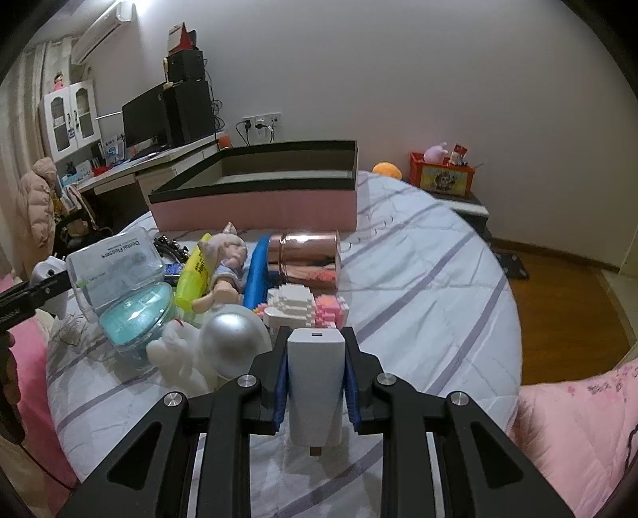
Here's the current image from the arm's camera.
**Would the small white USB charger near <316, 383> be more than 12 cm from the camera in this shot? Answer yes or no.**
no

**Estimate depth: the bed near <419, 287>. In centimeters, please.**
18.5 cm

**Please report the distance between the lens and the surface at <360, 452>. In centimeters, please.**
9.8 cm

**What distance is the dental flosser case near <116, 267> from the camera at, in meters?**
0.160 m

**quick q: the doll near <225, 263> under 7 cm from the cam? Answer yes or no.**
no

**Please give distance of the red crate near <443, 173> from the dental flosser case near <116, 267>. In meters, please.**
1.283 m

